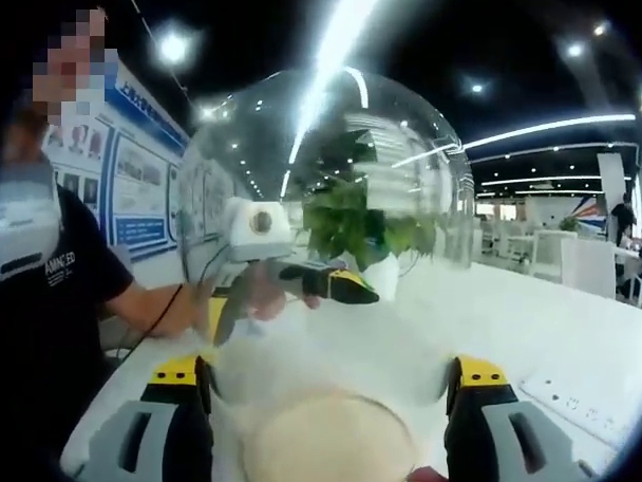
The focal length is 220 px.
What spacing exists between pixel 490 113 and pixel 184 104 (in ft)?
14.259

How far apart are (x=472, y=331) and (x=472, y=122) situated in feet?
11.736

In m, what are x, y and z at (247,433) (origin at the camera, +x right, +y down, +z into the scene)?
(-0.075, 0.186, 0.148)

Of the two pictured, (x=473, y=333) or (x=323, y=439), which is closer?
(x=323, y=439)

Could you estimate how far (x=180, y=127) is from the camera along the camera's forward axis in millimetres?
2504

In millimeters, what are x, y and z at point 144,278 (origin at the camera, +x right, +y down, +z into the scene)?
(-1778, 350, 1696)

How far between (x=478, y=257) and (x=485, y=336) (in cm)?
454.3

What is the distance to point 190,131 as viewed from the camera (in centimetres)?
287.0

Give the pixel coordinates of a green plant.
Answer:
(356,218)

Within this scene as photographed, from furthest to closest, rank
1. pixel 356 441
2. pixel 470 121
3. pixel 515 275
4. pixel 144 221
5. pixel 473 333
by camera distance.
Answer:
pixel 470 121
pixel 144 221
pixel 515 275
pixel 473 333
pixel 356 441

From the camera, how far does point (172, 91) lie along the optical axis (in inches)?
73.83

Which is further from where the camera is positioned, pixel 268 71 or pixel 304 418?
pixel 268 71

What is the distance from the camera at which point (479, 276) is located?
0.653 m

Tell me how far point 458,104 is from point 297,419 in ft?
11.446

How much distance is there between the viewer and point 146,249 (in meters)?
1.816

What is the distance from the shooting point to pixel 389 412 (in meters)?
0.167

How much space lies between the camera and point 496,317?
1.126 ft

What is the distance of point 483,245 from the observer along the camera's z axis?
3894 mm
